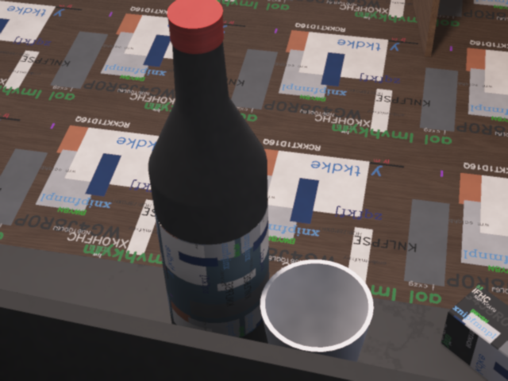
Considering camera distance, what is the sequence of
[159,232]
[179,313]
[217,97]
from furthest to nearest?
1. [179,313]
2. [159,232]
3. [217,97]

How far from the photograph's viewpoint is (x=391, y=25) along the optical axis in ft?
6.737

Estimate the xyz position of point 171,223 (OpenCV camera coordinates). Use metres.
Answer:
(-0.052, 0.021, 0.561)

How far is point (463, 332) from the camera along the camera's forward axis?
0.653 m

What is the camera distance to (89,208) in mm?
1680

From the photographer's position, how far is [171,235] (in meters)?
0.571

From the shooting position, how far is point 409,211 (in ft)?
5.435

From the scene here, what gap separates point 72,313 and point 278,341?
0.438ft

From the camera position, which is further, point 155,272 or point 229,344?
point 155,272

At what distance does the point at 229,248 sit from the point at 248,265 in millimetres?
28

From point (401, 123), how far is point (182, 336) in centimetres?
133.7

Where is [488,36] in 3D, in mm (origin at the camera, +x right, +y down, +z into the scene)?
(533, -349, 2016)

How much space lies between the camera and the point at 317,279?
2.051ft

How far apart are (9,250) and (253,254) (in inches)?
10.63

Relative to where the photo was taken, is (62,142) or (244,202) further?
(62,142)

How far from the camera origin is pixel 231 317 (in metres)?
0.625

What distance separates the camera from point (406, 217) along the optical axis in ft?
5.404
